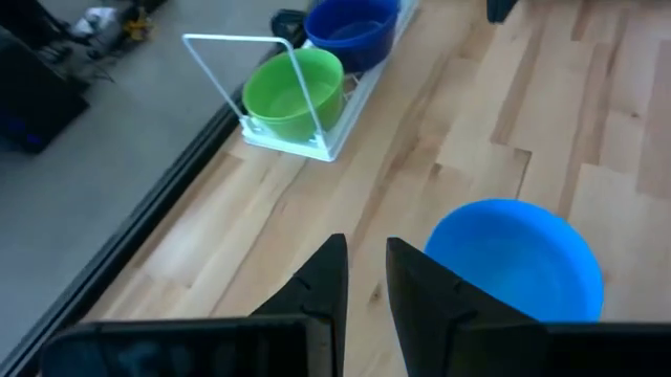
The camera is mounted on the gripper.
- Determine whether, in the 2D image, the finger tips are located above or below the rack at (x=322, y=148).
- In the 2D image, the finger tips are below the rack at (x=322, y=148).
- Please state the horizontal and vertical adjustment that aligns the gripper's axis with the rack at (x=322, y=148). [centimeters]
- You'd move 3.0 centimeters left and 3.2 centimeters down.
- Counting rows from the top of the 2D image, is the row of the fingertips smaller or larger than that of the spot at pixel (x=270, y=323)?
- The row number is smaller for the fingertips.
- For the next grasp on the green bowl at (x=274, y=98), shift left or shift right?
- I'd say left.
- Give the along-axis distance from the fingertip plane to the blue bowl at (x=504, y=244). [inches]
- 6.3 inches forward.
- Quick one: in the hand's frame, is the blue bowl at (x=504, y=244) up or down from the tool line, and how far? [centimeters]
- You'd move 8.5 centimeters down.
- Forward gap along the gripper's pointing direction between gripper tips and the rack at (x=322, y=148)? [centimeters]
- Still 29.1 centimeters.
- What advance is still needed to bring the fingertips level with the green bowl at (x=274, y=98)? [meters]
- About 0.364 meters along the axis.
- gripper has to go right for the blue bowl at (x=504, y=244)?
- Yes.
